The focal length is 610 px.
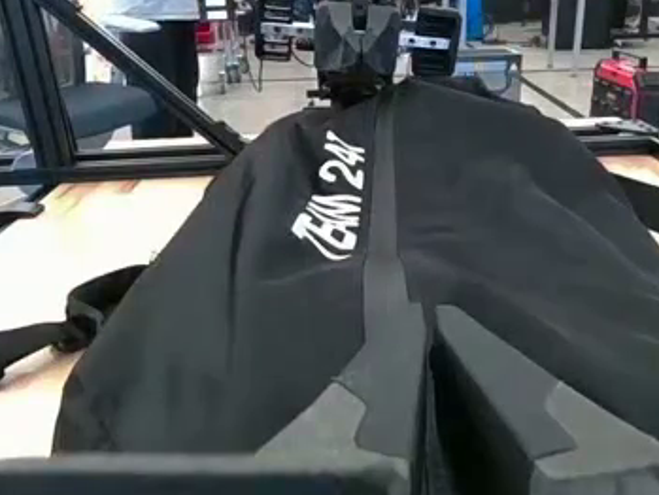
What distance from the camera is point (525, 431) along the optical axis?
0.062 meters

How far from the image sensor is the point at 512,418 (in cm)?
6.5

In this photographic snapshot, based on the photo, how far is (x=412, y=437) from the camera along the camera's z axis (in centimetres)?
6.2

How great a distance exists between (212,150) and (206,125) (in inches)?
2.24

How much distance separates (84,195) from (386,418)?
750mm

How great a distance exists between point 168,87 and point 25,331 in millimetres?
423

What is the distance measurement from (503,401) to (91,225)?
652 millimetres

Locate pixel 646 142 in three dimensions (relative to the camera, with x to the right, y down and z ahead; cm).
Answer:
(39.9, -13.2, 73.7)

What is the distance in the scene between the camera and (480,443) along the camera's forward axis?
2.93 inches

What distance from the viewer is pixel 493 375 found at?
0.076 m

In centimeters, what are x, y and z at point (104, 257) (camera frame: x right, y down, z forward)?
(-20.8, 0.9, 58.6)

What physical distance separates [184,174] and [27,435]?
46.0cm

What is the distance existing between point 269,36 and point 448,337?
51.1 cm

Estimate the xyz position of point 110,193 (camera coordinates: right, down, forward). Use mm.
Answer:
(-257, -64, 742)

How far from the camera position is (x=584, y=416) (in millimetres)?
65

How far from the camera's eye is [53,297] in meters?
0.521

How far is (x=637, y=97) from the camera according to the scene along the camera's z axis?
3.116 meters

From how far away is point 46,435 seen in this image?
0.362m
